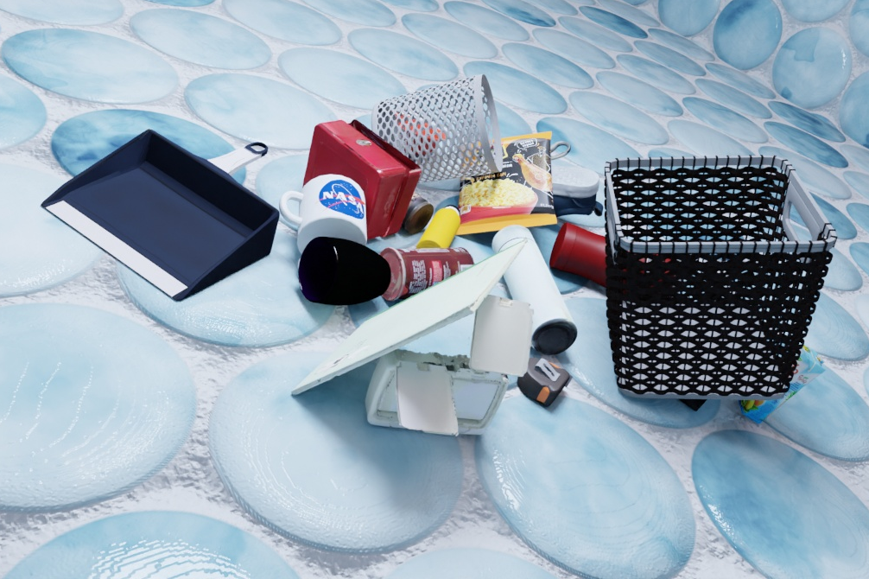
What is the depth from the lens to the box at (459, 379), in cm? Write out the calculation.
Edge pixels: (375, 365), (528, 365)
Real size across the view ≈ 15.6 cm
Apparent size = 528 - 375 = 153 px
Focal length ≈ 790 px
Distance = focal length · real size / apparent size = 790 · 15.6 / 153 = 80.5 cm
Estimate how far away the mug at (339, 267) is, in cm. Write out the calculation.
Edge pixels: (298, 271), (390, 271)
Real size across the view ≈ 12.0 cm
Apparent size = 390 - 298 = 92 px
Distance = focal length · real size / apparent size = 790 · 12.0 / 92 = 103.0 cm
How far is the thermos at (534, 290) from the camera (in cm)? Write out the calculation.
Edge pixels: (506, 227), (561, 352)
Real size across the view ≈ 19.9 cm
Apparent size = √((561 - 506)² + (352 - 227)²) = 137 px
Distance = focal length · real size / apparent size = 790 · 19.9 / 137 = 114.8 cm
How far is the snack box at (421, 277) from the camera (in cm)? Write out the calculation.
Edge pixels: (380, 255), (470, 254)
Real size across the view ≈ 12.2 cm
Apparent size = √((470 - 380)² + (255 - 254)²) = 90 px
Distance = focal length · real size / apparent size = 790 · 12.2 / 90 = 107.1 cm
